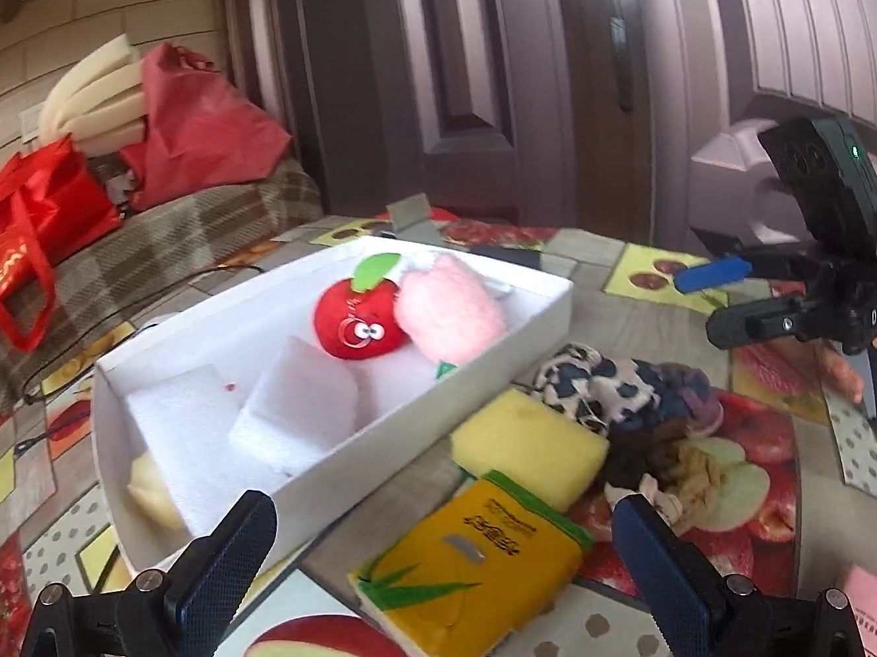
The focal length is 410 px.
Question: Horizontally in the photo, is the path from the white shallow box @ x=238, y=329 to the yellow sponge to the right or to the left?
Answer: right

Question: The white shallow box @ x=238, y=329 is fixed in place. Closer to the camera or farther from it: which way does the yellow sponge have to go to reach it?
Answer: farther

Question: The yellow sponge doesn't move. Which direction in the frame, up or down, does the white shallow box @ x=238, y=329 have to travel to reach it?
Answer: down

